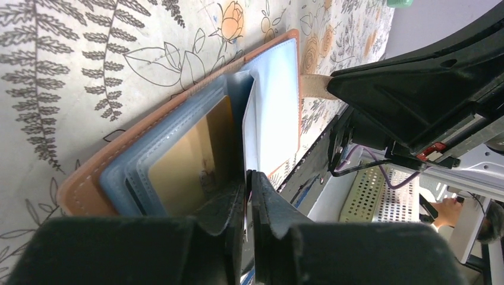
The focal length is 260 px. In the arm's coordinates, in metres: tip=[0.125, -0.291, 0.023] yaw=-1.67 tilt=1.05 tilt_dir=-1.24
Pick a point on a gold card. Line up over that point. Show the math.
Gold card: pixel (195, 168)
Going straight down, the gripper lands at: (226, 168)
Error right in the picture ≈ -0.037 m
Error up in the picture ≈ 0.025 m
Picture right, in the arm's axes = (cos(yaw), sin(yaw)) = (cos(-1.67), sin(-1.67)) = (-0.099, -0.995)
Picture up, in the arm's axes = (-sin(yaw), cos(yaw)) = (0.995, -0.099)
Move = error right × picture right + error up × picture up = -0.037 × (-0.099, -0.995) + 0.025 × (0.995, -0.099) = (0.029, 0.034) m
New position = tip + move = (0.125, -0.291) + (0.029, 0.034) = (0.154, -0.257) m
Length of the move = √(0.029² + 0.034²) = 0.045 m
Lined up before the move (within 0.02 m)? 0.045 ≥ 0.02, so no
